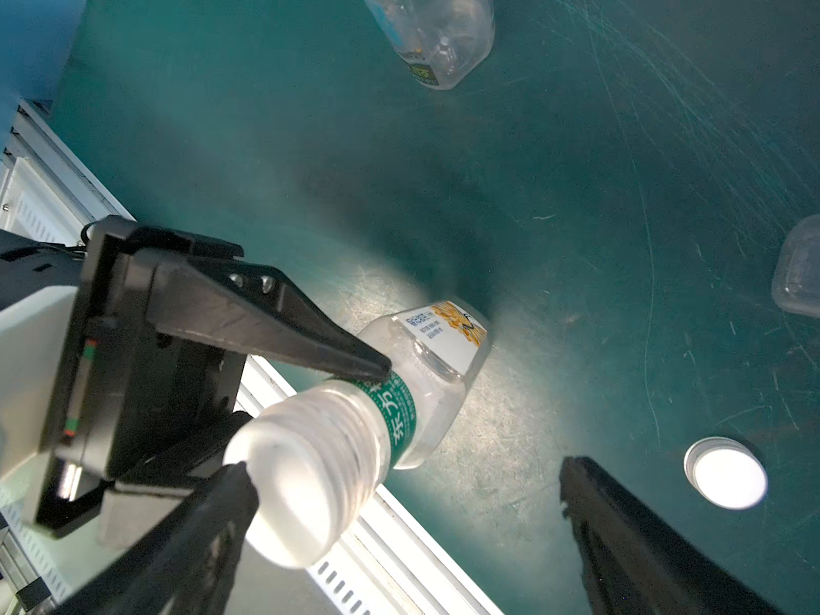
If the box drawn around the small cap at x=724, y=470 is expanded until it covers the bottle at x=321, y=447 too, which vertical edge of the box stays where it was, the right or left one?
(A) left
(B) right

(B)

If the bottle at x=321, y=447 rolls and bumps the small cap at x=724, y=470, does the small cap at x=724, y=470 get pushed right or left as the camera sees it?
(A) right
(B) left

(A)

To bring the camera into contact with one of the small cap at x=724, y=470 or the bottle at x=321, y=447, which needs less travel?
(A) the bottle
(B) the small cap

(A)

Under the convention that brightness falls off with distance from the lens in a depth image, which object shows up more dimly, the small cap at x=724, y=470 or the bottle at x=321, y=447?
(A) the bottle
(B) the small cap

(B)

